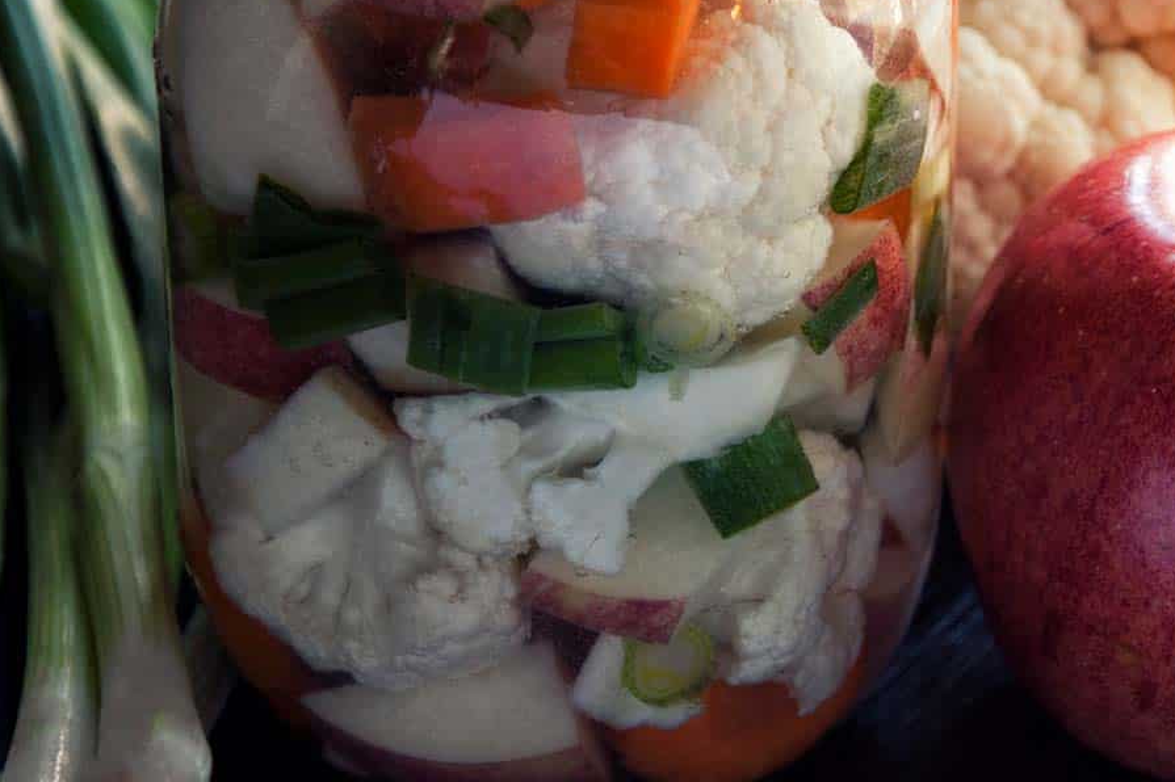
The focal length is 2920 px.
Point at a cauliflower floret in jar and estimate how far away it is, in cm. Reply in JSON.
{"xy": [579, 453], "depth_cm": 35.1}
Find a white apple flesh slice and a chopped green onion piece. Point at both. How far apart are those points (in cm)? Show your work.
White apple flesh slice: at (252, 79), depth: about 34.6 cm
Chopped green onion piece: at (309, 270), depth: about 34.6 cm
Gap in the image plane: about 2.4 cm
Depth gap = 34.6 - 34.6 = 0.0 cm
Total distance = sqrt(gap in the image plane^2 + depth gap^2) = sqrt(2.4^2 + 0.0^2) = 2.4 cm
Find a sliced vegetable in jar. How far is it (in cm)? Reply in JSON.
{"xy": [464, 159], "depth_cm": 33.4}
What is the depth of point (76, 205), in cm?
44.3
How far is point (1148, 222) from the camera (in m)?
0.384
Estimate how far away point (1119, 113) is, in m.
0.449
